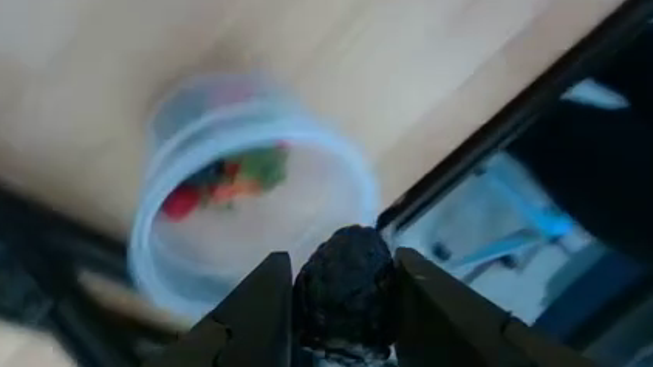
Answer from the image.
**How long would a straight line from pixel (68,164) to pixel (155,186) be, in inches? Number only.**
3.5

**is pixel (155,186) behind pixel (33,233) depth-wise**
No

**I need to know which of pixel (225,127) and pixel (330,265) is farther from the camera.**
pixel (225,127)

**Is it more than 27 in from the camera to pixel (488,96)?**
No

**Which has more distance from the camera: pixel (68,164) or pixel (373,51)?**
pixel (373,51)

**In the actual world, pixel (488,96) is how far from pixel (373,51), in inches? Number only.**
4.1

